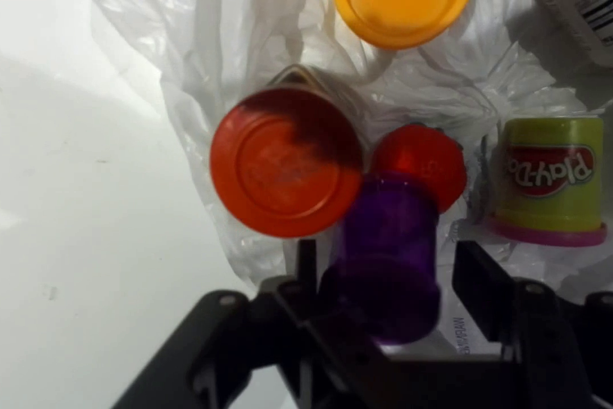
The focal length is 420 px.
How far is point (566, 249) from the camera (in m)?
0.23
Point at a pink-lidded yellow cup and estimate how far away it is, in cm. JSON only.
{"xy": [545, 215], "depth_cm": 18.4}
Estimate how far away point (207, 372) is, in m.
0.09
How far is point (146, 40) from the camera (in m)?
0.21
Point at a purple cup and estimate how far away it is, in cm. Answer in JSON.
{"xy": [379, 284], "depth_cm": 14.4}
